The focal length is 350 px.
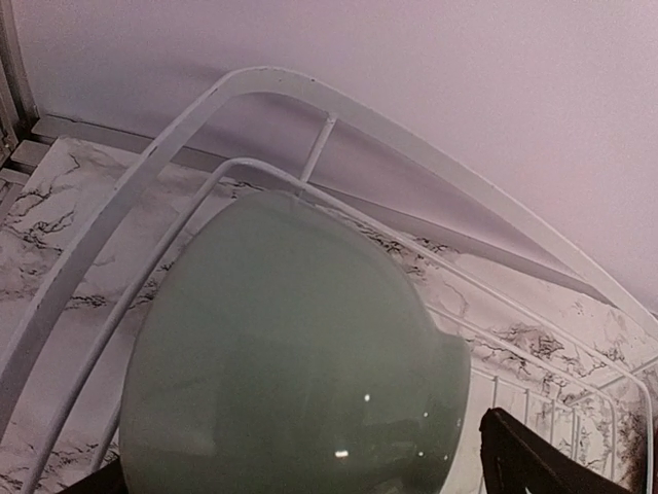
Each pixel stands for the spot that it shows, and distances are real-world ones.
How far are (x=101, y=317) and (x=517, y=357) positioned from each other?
27.8 centimetres

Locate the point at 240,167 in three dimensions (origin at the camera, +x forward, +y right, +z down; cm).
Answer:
(22.3, -6.4, -5.9)

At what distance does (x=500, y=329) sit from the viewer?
0.787 feet

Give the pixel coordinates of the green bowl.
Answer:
[287, 360]

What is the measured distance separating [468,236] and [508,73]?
0.469 ft

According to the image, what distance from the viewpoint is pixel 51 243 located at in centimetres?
15.1

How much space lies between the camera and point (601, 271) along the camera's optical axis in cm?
11.8

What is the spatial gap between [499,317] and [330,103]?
0.21 m

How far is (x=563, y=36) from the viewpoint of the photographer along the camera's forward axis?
13.3 cm

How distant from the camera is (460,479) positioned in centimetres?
17.4

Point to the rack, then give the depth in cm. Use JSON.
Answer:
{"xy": [252, 78], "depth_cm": 9.7}

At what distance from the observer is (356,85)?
0.599ft

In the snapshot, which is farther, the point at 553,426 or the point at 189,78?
the point at 553,426

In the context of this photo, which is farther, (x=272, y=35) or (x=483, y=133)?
(x=483, y=133)

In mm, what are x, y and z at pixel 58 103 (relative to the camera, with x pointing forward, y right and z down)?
(188, -211, -115)

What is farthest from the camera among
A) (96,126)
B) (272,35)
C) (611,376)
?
(611,376)

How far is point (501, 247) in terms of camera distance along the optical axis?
284 millimetres

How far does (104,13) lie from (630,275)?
0.55 m

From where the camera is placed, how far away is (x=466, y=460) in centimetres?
18.1
